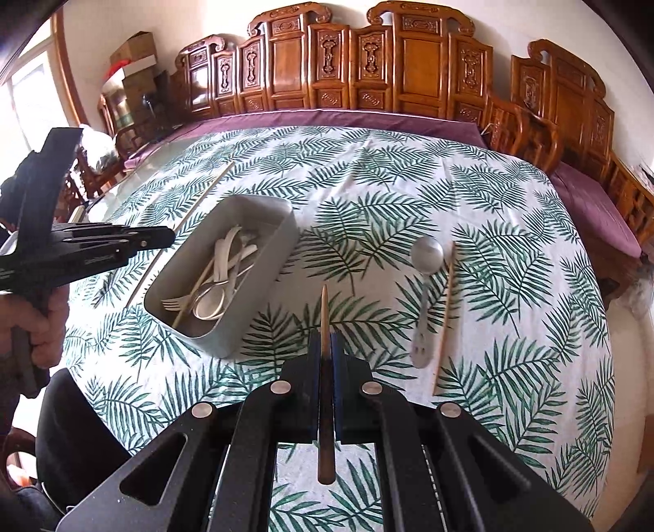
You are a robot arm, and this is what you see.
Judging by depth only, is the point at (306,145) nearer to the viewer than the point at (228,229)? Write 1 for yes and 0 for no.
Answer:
0
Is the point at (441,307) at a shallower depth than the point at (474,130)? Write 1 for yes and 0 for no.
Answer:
1
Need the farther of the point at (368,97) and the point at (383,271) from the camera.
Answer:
It would be the point at (368,97).
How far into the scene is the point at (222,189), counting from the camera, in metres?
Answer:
It's 0.461m away.
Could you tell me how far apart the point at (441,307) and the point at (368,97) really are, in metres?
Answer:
About 1.194m, straight-line.
